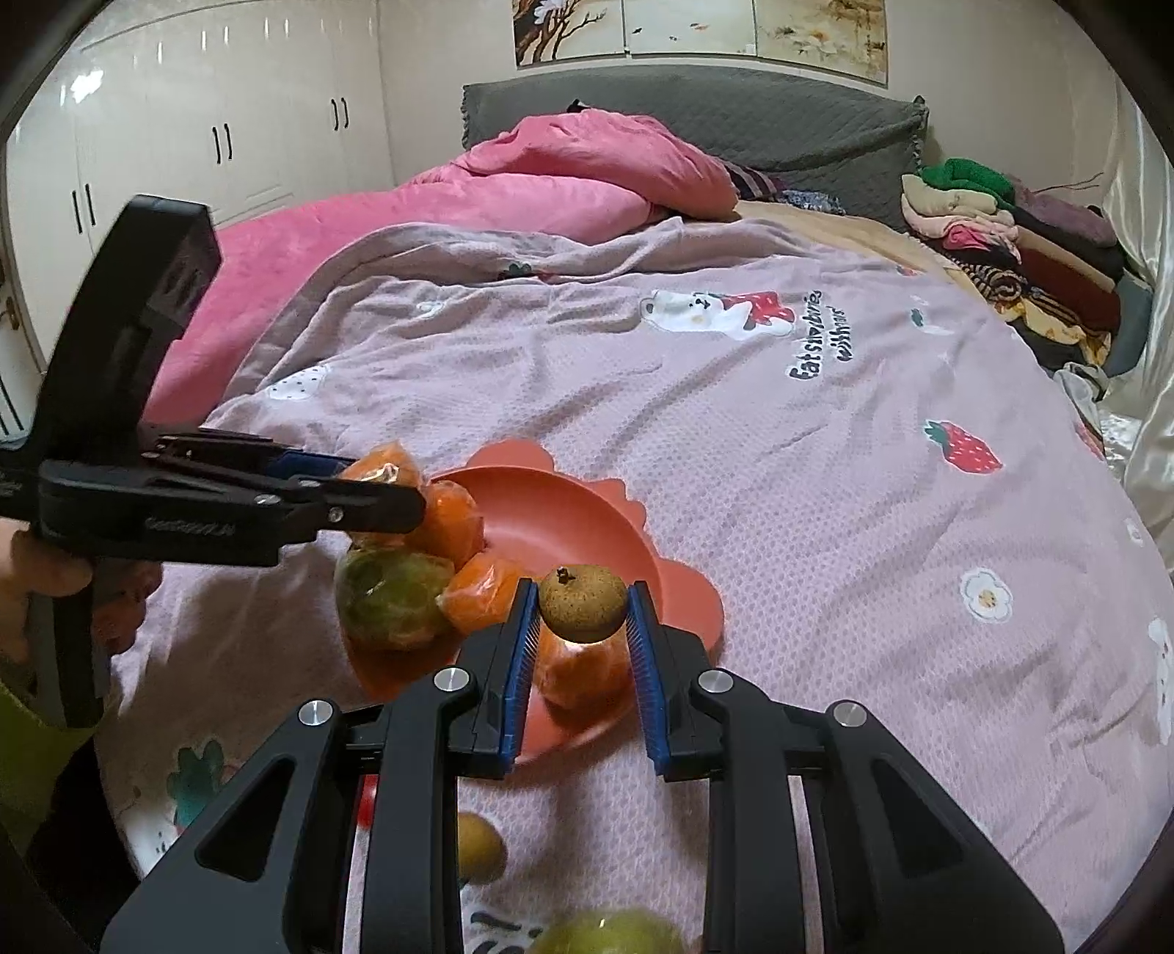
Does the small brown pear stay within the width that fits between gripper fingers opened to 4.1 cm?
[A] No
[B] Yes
B
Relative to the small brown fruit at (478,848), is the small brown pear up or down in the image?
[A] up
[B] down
A
